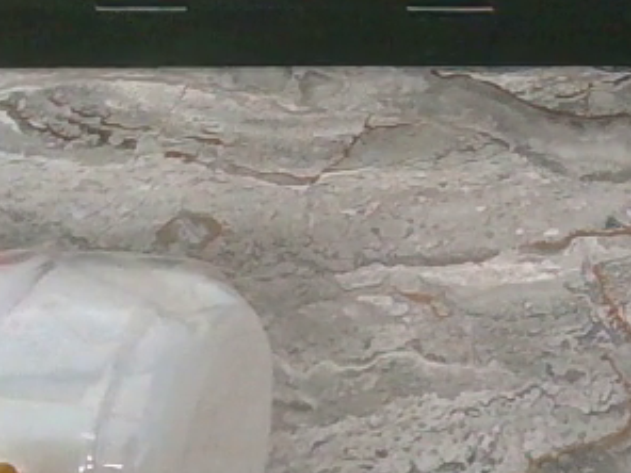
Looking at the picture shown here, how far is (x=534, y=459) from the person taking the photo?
0.542 feet

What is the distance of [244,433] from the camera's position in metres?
0.129

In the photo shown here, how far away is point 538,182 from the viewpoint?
208 millimetres

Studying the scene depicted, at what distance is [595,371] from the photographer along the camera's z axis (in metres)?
0.176

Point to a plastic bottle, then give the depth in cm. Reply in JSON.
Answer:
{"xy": [26, 388], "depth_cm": 10.8}

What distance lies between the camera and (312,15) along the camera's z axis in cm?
21.4

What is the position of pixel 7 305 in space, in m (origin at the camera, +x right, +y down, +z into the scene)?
(-0.041, 0.009, 0.119)

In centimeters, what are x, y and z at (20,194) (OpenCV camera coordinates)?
(-7.0, -1.0, 21.1)

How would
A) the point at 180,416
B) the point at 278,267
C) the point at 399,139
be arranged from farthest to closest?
the point at 399,139 → the point at 278,267 → the point at 180,416

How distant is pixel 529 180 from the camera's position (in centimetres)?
20.8

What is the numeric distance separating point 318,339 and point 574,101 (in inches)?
4.02

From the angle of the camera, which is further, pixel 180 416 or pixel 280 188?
pixel 280 188

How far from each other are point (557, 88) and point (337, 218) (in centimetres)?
7.7

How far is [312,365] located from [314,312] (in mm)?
13

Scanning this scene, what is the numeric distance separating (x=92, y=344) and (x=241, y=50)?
0.130m

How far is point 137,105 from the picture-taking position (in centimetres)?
22.8

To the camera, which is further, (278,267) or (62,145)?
(62,145)

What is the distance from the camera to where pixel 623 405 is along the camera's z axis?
0.560 feet
